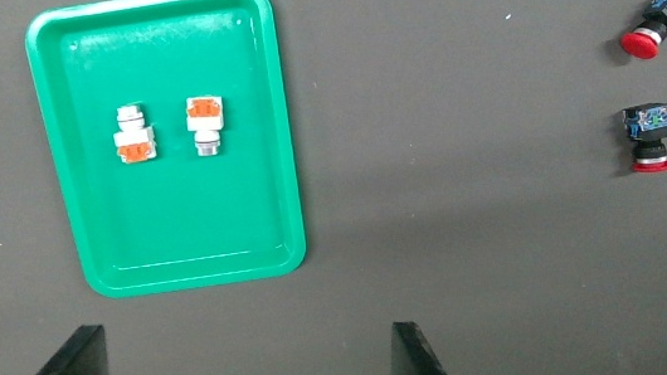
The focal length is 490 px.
Estimate how far the tray near [191, 229] sits to the left or right of the gripper tips. (Unit: inches)
Answer:
3.9 in to the left
Camera distance of the tray near [191, 229]? (Unit: inches)
Answer:
Approx. 23.2 in
